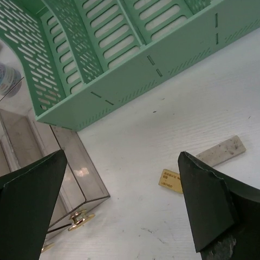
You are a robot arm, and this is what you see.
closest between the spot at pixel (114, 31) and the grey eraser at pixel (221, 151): The grey eraser at pixel (221, 151).
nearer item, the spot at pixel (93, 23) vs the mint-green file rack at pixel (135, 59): The mint-green file rack at pixel (135, 59).
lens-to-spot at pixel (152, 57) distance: 24 centimetres.
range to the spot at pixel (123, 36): 34 centimetres.
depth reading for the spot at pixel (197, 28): 23 centimetres.
